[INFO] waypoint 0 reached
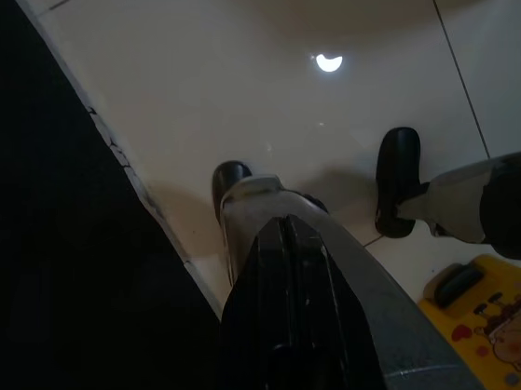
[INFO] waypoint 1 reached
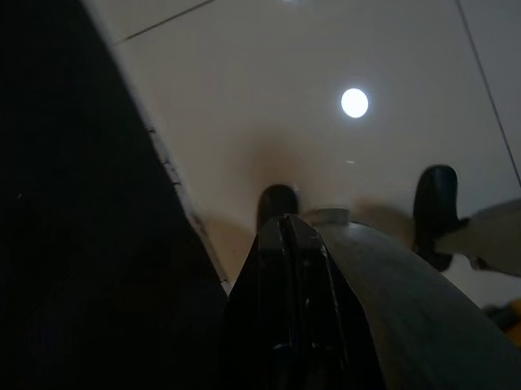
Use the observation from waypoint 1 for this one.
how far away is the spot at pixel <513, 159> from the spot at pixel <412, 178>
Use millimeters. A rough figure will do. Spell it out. one hundred eighty-three millimetres
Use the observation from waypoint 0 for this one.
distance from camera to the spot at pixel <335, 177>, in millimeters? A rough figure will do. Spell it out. six hundred thirty-two millimetres
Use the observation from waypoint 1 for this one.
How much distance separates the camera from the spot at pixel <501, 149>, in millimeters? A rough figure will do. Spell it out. six hundred fifty-three millimetres
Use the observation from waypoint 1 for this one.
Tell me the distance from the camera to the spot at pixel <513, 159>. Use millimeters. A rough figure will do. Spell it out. six hundred fifty-six millimetres
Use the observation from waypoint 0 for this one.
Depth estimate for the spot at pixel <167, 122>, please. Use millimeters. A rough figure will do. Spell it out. five hundred sixty-seven millimetres
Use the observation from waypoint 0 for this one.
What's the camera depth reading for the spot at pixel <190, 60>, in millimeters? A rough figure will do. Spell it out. five hundred fifty-seven millimetres
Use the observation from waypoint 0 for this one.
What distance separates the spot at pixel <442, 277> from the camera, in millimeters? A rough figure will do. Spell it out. six hundred sixty-seven millimetres
